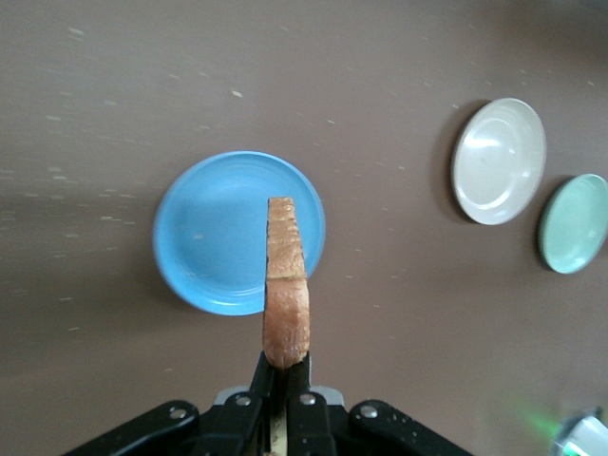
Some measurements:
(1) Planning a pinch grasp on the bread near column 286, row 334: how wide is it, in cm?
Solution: around 1.5 cm
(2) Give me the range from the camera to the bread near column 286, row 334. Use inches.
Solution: around 5.4 in
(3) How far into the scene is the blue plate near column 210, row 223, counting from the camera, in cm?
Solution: around 42.6 cm
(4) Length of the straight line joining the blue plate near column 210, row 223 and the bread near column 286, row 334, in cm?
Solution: around 31.1 cm
